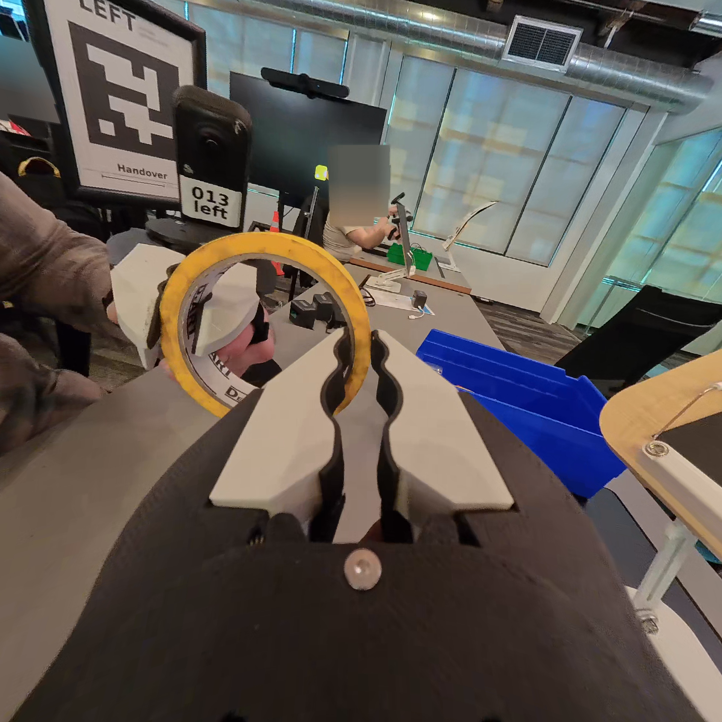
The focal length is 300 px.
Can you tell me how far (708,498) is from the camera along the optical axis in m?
0.171

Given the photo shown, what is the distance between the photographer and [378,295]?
4.328ft

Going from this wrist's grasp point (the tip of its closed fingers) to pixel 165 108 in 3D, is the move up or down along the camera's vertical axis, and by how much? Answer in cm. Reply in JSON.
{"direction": "up", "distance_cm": 45.6}

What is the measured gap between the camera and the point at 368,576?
0.170 ft

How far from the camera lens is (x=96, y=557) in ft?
0.757

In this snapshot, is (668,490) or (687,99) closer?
(668,490)

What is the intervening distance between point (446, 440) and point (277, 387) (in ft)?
0.173

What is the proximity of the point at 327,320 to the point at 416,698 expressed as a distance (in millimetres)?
912

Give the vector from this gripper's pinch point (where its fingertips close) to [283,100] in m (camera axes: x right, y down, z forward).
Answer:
(-0.796, -2.670, 2.966)

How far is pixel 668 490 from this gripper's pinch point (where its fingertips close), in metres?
0.225

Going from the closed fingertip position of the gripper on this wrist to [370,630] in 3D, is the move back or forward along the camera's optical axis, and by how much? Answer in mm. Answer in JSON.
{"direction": "back", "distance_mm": 109}

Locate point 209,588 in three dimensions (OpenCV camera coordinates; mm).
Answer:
(-24, 35, 47)

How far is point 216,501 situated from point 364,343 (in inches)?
3.52

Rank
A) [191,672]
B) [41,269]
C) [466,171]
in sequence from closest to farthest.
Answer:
[191,672] → [41,269] → [466,171]

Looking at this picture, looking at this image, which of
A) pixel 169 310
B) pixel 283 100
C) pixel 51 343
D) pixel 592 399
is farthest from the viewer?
pixel 283 100

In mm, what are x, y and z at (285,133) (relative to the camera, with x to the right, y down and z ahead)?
(-800, -2425, 3231)

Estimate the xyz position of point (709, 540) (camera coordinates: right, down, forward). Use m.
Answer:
(0.199, 0.103, 0.173)

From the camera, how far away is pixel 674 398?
0.243 m

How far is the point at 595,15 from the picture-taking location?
126.89 inches

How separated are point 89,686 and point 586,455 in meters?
0.469

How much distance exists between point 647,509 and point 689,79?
5073 millimetres

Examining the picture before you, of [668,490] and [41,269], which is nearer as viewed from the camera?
[668,490]

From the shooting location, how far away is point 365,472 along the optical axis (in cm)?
36.4

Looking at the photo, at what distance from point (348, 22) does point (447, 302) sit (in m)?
3.997

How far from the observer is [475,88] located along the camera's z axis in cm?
395.0

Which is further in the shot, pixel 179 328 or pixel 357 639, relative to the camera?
pixel 179 328

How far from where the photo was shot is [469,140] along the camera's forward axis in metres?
4.192
